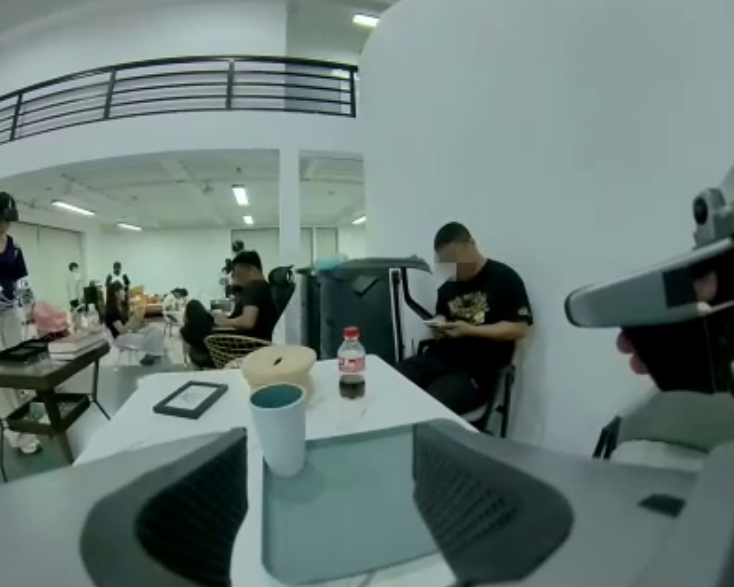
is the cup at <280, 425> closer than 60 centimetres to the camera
Yep
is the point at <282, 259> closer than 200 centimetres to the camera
Nope
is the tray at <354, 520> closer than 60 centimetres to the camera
Yep
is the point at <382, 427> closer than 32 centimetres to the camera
Nope
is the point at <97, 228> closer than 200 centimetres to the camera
Nope
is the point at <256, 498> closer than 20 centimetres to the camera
Nope
